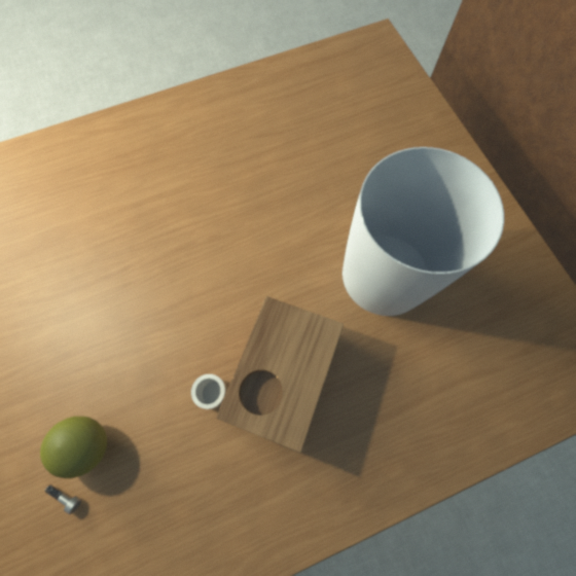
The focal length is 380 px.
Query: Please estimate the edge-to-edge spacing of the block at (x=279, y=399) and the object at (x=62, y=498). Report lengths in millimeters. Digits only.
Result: 157
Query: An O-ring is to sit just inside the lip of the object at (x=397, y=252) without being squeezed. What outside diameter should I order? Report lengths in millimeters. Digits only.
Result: 114
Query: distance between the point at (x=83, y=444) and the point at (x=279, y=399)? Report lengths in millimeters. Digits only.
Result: 185
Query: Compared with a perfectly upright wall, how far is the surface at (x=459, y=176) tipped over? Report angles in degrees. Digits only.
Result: 1
